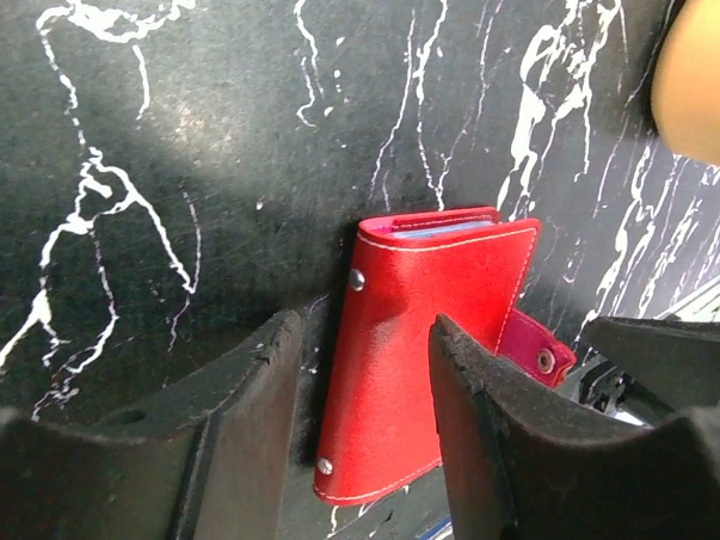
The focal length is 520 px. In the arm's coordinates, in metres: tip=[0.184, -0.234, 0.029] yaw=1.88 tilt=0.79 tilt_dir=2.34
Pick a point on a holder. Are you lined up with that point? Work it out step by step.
Holder: at (411, 349)
Spot straight below the gripper: (345, 308)
Offset right in the picture ≈ 0.017 m
Offset up in the picture ≈ -0.019 m
Picture right, in the arm's axes = (cos(yaw), sin(yaw)) = (cos(1.88), sin(1.88)) = (-0.304, 0.953)
Picture up, in the arm's axes = (-sin(yaw), cos(yaw)) = (-0.953, -0.304)
Move = offset right × picture right + offset up × picture up = 0.017 × (-0.304, 0.953) + (-0.019) × (-0.953, -0.304) = (0.013, 0.022) m
Goal = tip + move = (0.184, -0.234) + (0.013, 0.022) = (0.197, -0.212) m
Distance to move = √(0.013² + 0.022²) = 0.026 m
Lined up (within 0.02 m)? 0.026 ≥ 0.02, so no
